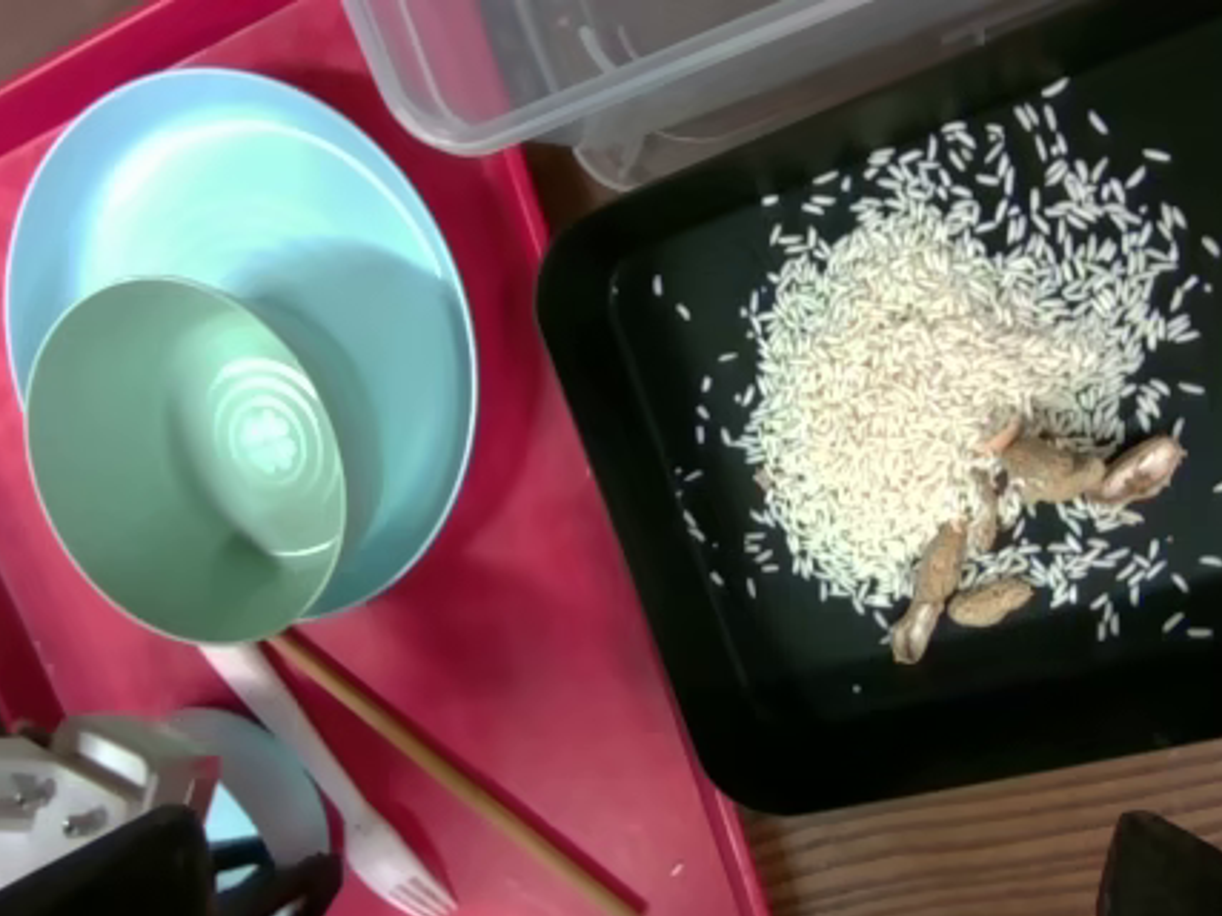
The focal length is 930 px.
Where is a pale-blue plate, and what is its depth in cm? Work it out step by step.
Pixel: (216, 184)
Opposite edges: (45, 155), (465, 468)
Span in pixels = √((465 - 45)² + (468 - 155)²) = 524 px
True span ≈ 18.0 cm
Depth = focal length × true span / span in pixels = 930 × 18.0 / 524 = 31.9 cm
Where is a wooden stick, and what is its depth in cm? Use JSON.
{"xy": [299, 656], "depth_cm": 35.5}
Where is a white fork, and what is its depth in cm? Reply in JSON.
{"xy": [387, 868], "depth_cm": 37.2}
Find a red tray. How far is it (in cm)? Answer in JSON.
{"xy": [502, 645], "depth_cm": 33.7}
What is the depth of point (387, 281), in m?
0.308
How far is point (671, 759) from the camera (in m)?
0.332
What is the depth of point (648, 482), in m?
0.299
